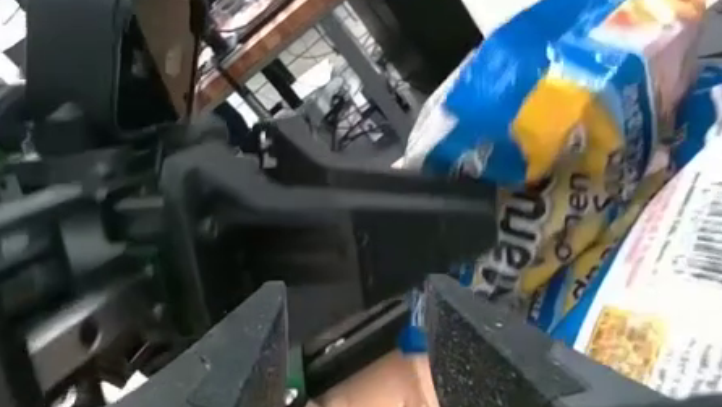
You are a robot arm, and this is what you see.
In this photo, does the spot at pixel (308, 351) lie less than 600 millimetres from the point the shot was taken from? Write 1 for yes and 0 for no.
1
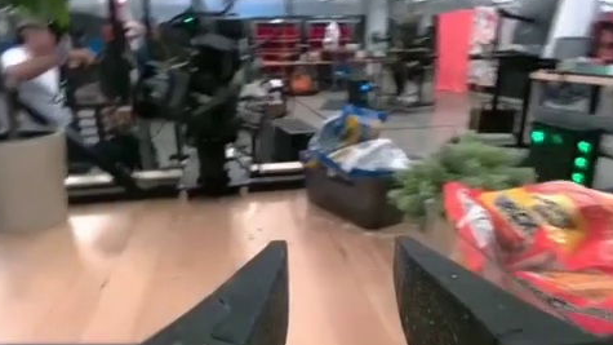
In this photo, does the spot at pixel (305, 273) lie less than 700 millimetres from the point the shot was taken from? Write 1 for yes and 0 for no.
1
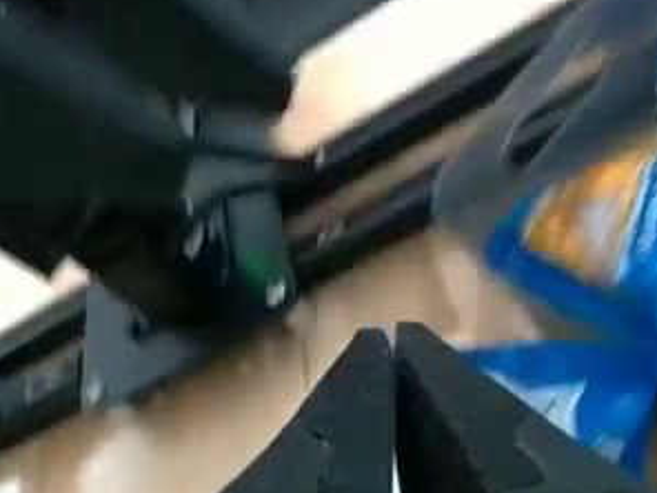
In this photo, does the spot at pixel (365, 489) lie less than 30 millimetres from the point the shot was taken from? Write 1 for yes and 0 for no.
0
